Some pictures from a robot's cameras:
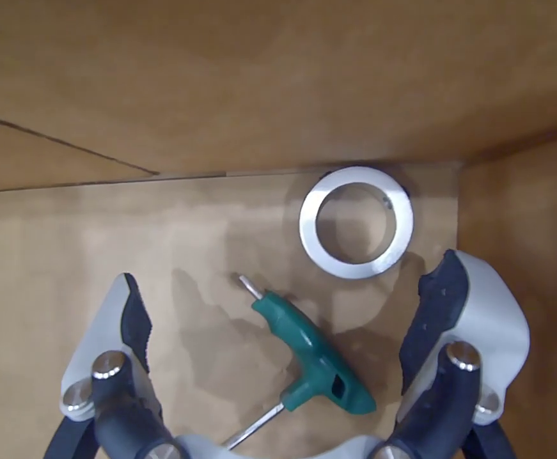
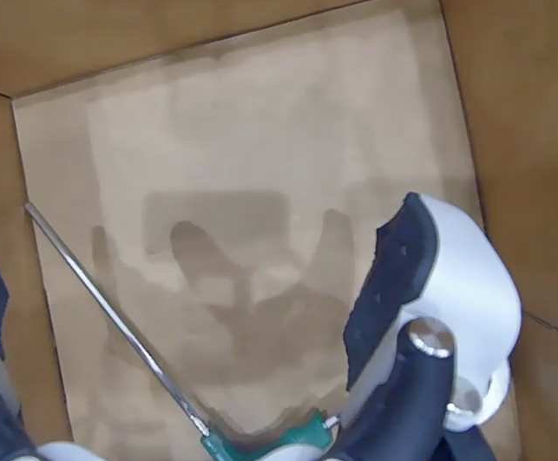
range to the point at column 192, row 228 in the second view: 203 mm
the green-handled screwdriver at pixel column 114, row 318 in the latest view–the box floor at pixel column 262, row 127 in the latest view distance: 123 mm
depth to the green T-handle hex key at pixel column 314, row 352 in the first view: 142 mm
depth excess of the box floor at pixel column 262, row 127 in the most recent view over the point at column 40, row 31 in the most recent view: 50 mm
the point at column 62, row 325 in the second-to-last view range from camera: 168 mm
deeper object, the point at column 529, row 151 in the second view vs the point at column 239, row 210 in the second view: the point at column 239, row 210 in the second view
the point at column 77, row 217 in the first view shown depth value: 166 mm
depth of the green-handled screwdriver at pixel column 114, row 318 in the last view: 207 mm
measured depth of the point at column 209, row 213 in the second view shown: 202 mm
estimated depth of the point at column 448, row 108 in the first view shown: 76 mm
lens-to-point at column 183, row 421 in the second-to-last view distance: 163 mm
